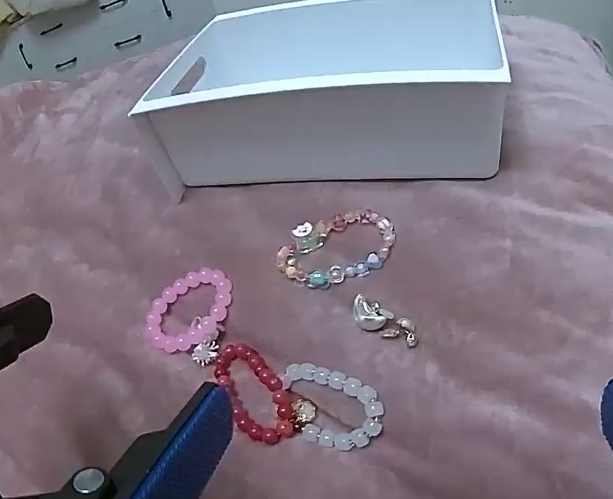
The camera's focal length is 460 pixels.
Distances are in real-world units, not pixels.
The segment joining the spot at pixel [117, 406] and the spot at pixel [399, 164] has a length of 11.0 in.
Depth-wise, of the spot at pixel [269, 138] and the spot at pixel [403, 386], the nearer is the spot at pixel [403, 386].
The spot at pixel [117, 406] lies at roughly 11.8 in from the camera.
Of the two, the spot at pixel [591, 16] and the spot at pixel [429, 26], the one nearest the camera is the spot at pixel [429, 26].
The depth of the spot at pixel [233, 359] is 11.9 in.
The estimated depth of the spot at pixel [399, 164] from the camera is 13.5 in.
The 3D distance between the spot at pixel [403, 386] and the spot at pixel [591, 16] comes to 52.2 in.
